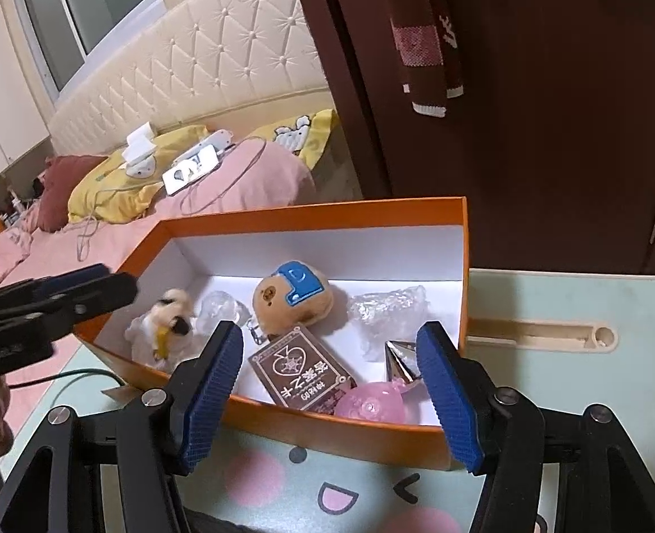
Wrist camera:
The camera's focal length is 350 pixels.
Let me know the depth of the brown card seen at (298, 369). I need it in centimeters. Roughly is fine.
Roughly 18 centimeters from the viewpoint.

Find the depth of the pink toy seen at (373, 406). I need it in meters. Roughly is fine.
0.16 meters.

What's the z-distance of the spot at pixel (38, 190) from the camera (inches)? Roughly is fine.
I'd say 62 inches.

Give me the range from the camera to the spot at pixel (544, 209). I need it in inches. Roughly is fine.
Somewhere near 25 inches.

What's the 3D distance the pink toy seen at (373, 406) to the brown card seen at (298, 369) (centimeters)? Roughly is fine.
Approximately 5 centimeters.

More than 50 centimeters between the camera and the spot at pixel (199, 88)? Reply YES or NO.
YES

